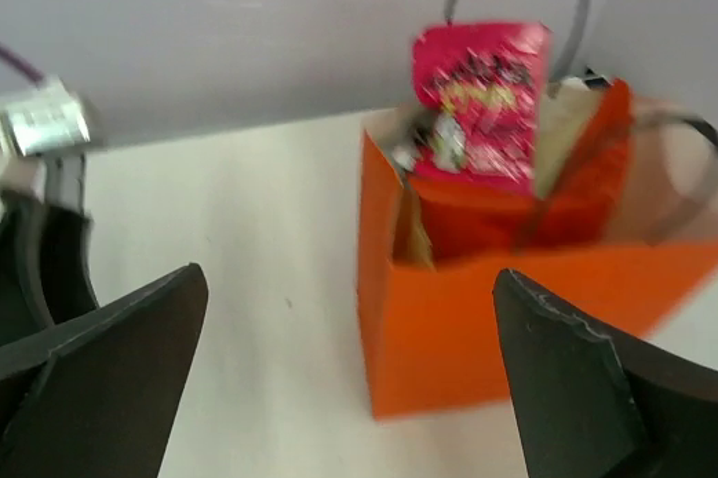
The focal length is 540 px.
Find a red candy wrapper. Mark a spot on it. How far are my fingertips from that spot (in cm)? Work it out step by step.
Where the fingertips would meet: at (349, 280), depth ≈ 14.9 cm
Red candy wrapper: at (477, 73), depth ≈ 31.6 cm
Forward = object depth - fingertip depth = 31.6 - 14.9 = 16.7 cm
Right of the fingertips ≈ 6.8 cm
Down from the fingertips ≈ -10.3 cm
Total distance = √(forward² + right² + down²) = √(16.7² + 6.8² + (-10.3)²) = 20.8 cm
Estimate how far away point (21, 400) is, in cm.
7.2
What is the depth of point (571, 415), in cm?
9.5
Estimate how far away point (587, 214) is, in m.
0.313
